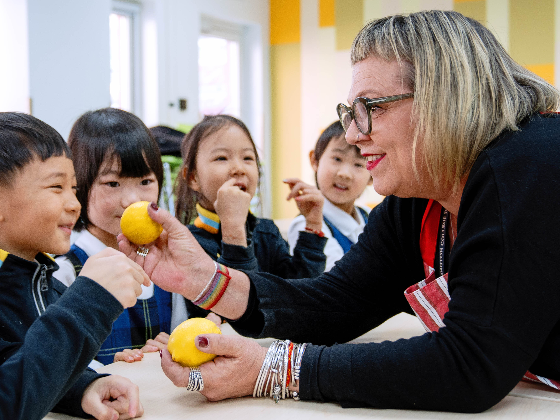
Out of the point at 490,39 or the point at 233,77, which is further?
the point at 233,77

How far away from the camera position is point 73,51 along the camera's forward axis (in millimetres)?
4368

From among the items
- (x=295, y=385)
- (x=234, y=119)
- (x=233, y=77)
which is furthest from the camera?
(x=233, y=77)

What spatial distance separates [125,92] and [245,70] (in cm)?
185

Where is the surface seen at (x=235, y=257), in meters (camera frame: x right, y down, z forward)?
(-0.14, 0.14, 2.03)

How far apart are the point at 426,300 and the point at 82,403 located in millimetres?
646

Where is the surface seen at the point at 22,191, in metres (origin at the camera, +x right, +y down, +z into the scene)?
(-0.53, -0.04, 1.33)

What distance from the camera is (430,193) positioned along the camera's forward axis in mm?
1264

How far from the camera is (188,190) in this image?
2.50 metres

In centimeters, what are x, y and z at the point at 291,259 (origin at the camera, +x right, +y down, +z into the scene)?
(4, 18, 241)

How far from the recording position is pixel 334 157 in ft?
9.91

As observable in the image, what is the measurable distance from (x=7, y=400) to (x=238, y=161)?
5.45ft

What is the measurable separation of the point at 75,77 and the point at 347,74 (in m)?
3.26

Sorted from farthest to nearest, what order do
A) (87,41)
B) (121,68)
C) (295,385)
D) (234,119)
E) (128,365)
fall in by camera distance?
(121,68) → (87,41) → (234,119) → (128,365) → (295,385)

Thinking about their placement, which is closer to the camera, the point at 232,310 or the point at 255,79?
the point at 232,310

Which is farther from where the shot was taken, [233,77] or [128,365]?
[233,77]

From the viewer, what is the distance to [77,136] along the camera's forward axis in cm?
193

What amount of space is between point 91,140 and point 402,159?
3.33 ft

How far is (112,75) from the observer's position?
5.46 meters

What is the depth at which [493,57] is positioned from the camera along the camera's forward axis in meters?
1.21

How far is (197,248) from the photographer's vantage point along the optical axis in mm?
1349

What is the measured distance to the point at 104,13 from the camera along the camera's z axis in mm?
4603

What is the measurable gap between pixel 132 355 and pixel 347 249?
1.81 meters
